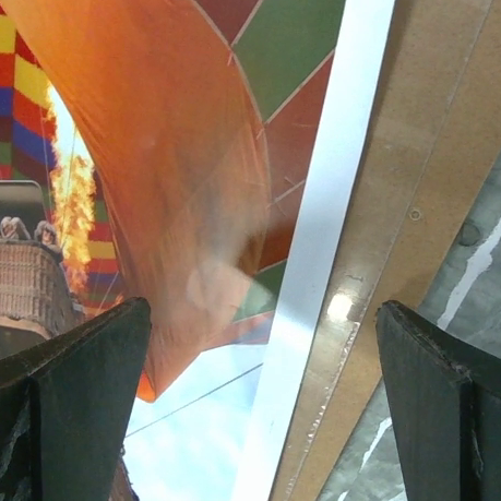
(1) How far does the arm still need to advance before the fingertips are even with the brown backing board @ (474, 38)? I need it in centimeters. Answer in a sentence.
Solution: The brown backing board @ (474, 38) lies ahead of the gripper tips, along the gripper axis, by 4.5 cm.
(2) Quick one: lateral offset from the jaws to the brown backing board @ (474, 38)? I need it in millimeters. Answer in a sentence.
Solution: Laterally, the brown backing board @ (474, 38) lies away from the gripper tips by 58 mm right.
